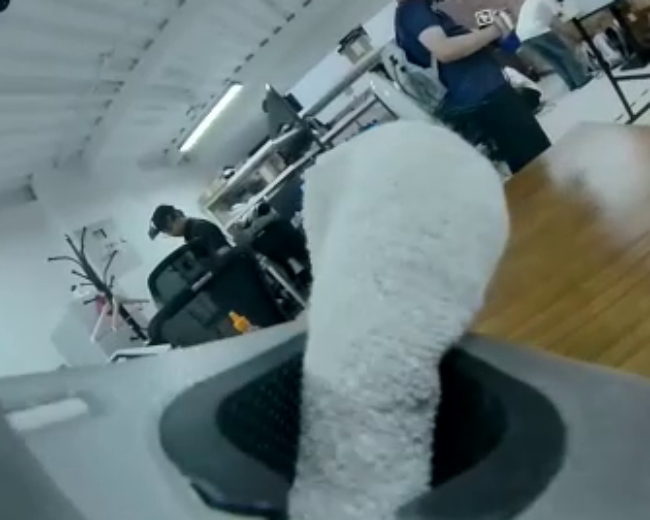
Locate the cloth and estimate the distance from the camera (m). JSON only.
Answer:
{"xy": [389, 334], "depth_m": 0.074}

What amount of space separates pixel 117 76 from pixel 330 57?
2747 mm

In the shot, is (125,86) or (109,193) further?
(109,193)

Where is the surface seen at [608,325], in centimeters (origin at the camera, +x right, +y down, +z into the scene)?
(26.3, 8.3, 21.5)

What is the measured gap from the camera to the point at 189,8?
1732 mm

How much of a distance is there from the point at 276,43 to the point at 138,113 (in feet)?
6.23

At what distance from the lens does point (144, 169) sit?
3.44m

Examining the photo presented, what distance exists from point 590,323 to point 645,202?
0.18m

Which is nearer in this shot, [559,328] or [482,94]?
[559,328]

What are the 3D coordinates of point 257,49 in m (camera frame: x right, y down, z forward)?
(-0.959, -2.571, 3.068)

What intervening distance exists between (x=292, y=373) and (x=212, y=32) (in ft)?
10.88

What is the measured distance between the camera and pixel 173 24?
1815 mm

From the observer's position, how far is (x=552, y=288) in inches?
11.99

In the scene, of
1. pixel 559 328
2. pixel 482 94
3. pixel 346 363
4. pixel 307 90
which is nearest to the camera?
pixel 346 363

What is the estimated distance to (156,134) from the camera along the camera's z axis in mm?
3352

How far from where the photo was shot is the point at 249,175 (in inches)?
155.95

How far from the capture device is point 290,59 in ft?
11.21

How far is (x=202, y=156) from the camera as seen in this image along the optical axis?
13.751 feet
